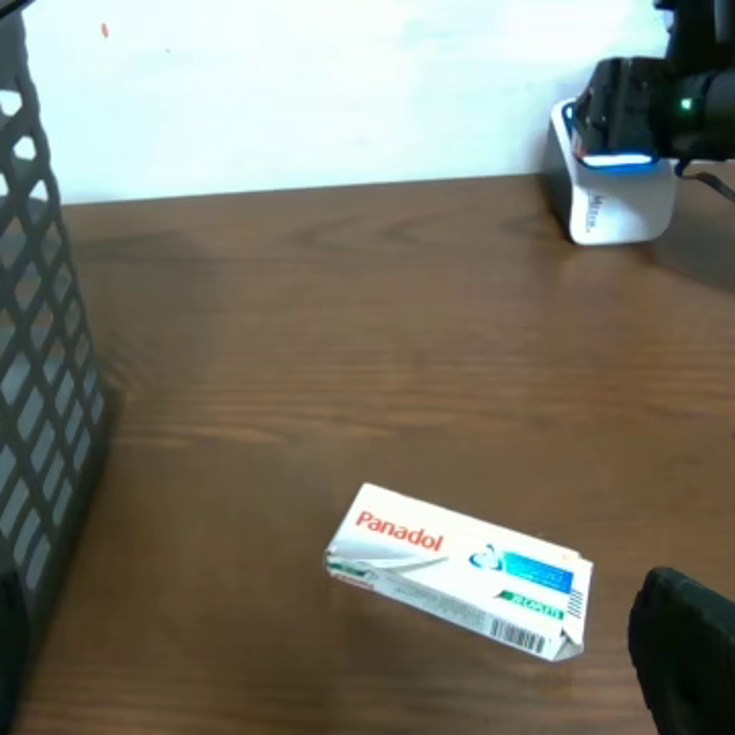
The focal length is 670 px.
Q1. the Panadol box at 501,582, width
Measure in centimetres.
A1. ~5.4 cm

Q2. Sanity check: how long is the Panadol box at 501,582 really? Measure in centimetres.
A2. ~12.8 cm

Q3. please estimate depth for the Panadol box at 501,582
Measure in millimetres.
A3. ~327 mm

